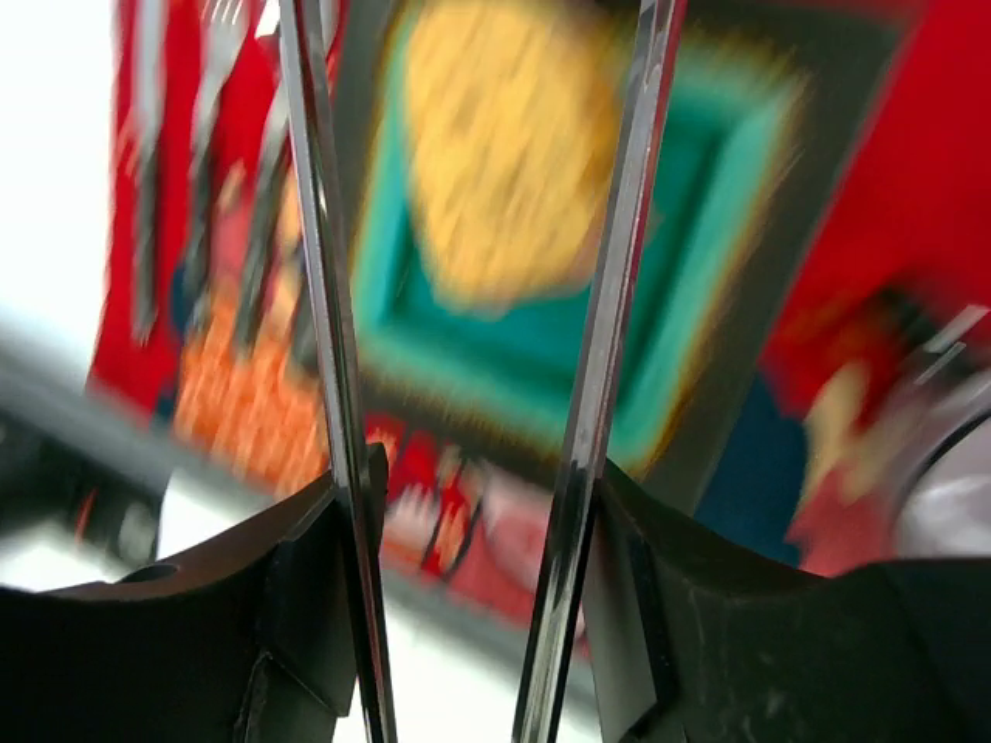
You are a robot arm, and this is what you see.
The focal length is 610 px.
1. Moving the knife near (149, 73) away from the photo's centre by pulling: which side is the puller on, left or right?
Left
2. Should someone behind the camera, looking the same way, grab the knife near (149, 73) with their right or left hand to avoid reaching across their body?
Left
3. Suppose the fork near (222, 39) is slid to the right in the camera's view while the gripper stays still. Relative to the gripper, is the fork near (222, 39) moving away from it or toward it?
Toward it
